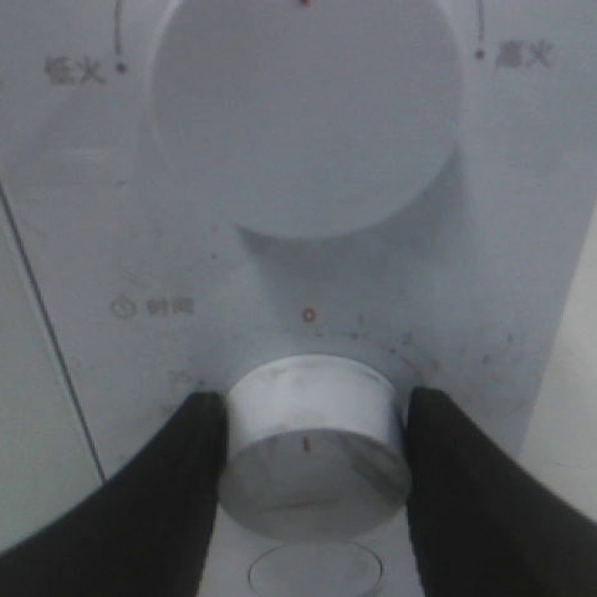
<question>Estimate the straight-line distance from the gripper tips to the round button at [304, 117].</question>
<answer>approx 6.9 centimetres</answer>
